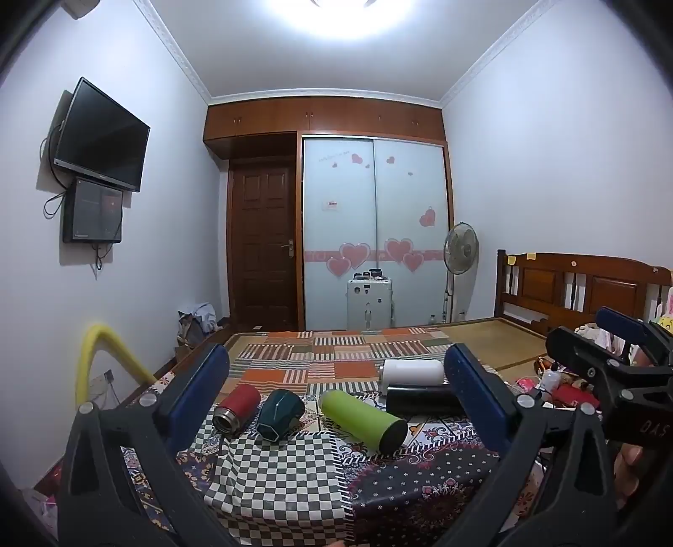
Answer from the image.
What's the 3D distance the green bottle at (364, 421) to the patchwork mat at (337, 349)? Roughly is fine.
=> 38 in
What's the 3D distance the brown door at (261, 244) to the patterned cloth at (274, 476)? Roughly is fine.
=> 112 in
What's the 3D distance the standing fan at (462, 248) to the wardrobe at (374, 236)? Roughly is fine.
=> 33 in
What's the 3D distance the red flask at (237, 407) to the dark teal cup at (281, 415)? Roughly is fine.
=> 4 in
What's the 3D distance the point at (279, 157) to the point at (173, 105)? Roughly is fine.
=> 61 in
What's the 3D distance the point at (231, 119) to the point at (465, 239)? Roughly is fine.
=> 99 in
